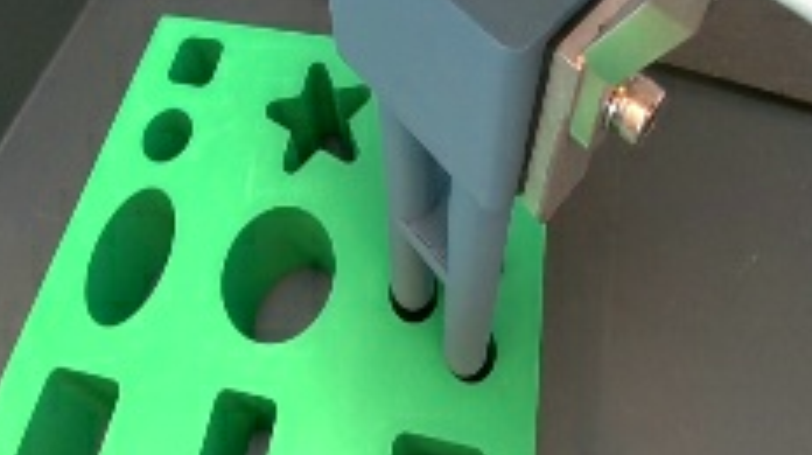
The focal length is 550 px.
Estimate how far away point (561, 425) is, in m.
0.269
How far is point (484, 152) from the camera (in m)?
0.136
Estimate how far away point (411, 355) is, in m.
0.235
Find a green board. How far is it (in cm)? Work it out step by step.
Location: (145, 435)
Endpoints: (28, 322), (538, 347)
Apparent size = sqrt((538 - 28)^2 + (347 - 322)^2) = 511 px
Physical size ≈ 22.9 cm
Depth = focal length * physical size / apparent size = 550 * 22.9 / 511 = 24.6 cm
